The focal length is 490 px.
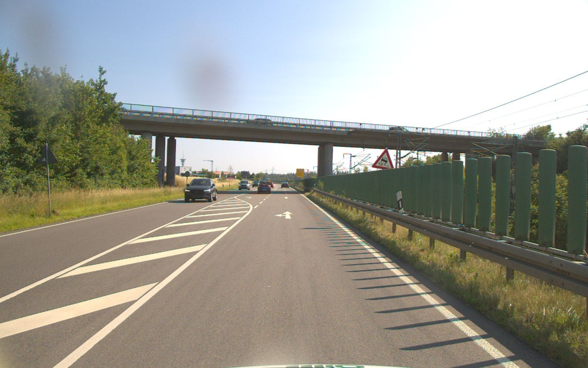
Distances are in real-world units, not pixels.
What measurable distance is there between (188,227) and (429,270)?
9.62 meters

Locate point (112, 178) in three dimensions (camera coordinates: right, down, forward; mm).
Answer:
(-14738, -226, 39051)

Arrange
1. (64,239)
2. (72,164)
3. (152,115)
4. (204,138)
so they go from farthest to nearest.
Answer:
(204,138) > (152,115) > (72,164) > (64,239)

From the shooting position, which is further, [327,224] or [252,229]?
[327,224]

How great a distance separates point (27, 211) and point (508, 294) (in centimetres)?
2024

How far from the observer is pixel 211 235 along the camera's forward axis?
45.1 ft

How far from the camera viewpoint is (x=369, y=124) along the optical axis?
69.1m

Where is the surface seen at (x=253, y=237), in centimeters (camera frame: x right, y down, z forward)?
(-125, 146, 1356)

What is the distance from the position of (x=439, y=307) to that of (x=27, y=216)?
1698 cm

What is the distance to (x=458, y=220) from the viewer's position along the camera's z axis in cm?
972

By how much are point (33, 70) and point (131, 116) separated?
26476 millimetres

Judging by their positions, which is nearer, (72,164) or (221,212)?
(221,212)

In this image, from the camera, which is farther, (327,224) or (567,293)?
(327,224)

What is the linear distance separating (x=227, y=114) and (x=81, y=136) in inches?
1117

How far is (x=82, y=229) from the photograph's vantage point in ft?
50.4

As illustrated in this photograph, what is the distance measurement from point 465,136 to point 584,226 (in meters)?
74.8

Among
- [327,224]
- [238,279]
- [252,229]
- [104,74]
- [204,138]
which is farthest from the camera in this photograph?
[204,138]

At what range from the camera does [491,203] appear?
8343 mm

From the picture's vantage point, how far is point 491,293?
20.9 feet

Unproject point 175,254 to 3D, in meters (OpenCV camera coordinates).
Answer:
(-2.55, 1.45, 10.20)

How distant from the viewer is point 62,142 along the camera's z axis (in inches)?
1039

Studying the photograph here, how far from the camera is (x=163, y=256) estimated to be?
9.93m

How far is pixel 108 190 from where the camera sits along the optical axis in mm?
36391
